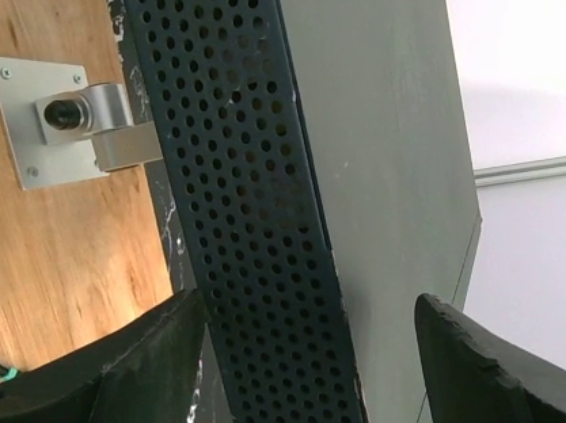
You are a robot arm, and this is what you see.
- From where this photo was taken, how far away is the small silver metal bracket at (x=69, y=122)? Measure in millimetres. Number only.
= 415
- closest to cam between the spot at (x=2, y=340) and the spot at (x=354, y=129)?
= spot at (x=354, y=129)
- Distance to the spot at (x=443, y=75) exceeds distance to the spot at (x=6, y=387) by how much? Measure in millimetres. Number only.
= 326
